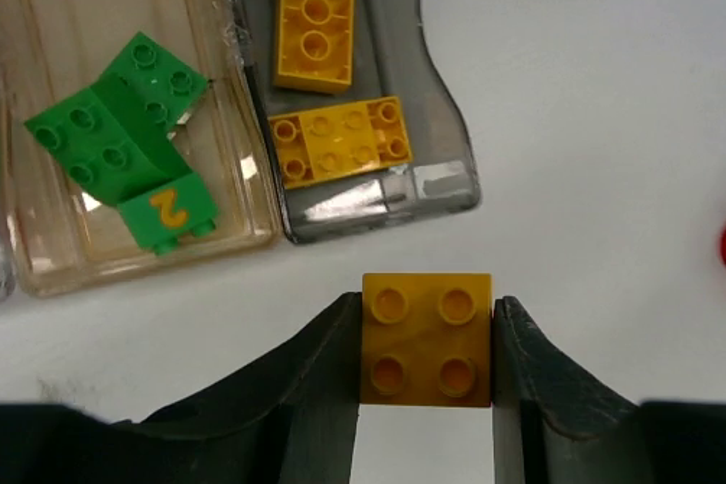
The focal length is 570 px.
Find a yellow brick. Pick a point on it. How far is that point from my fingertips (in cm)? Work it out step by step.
Where the fingertips would meet: pixel (422, 308), depth ≈ 14.9 cm
Yellow brick: pixel (425, 321), depth ≈ 13.6 cm
Forward = object depth − fingertip depth = 13.6 − 14.9 = -1.3 cm
Right of the fingertips ≈ 0.1 cm
Down from the fingertips ≈ 0.2 cm
Straight-line distance = √(forward² + right² + down²) = √((-1.3)² + 0.1² + 0.2²) = 1.3 cm
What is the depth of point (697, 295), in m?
0.361
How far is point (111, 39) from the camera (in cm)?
23.3
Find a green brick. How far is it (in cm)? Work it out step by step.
Pixel: (178, 207)
Opposite edges: (132, 233), (209, 197)
Apparent size = √((209 − 132)² + (233 − 197)²) = 85 px
Physical size ≈ 3.0 cm
Depth = focal length × physical size / apparent size = 570 × 3.0 / 85 = 20.1 cm
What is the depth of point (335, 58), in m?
0.248
